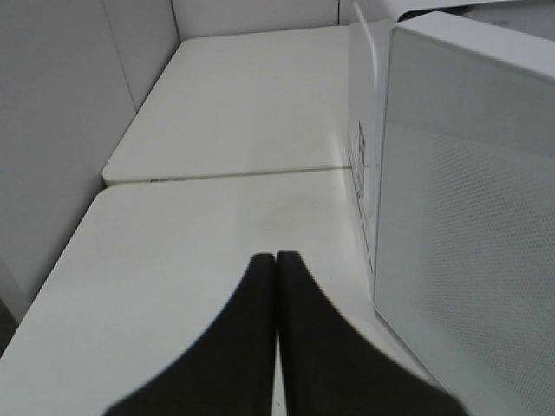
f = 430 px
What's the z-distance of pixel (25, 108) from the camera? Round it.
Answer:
About 47 cm.
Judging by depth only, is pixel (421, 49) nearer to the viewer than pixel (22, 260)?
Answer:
Yes.
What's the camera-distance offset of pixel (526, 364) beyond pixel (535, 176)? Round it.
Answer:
By about 5 cm.
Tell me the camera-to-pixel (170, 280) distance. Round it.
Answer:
About 44 cm from the camera.
